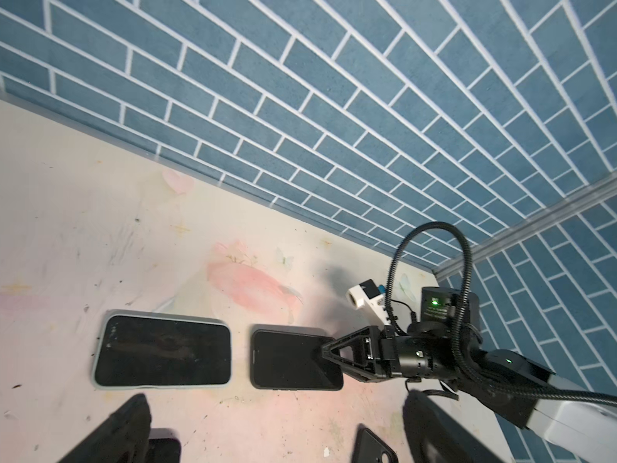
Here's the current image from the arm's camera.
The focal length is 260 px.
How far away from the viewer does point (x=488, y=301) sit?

0.811 m or so.

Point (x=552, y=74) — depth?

Estimated at 0.483 m.

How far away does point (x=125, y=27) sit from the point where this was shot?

Point (x=125, y=27) sits about 0.324 m away.

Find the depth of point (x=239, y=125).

It's 0.444 m away.

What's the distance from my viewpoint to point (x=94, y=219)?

Point (x=94, y=219) sits about 0.313 m away.

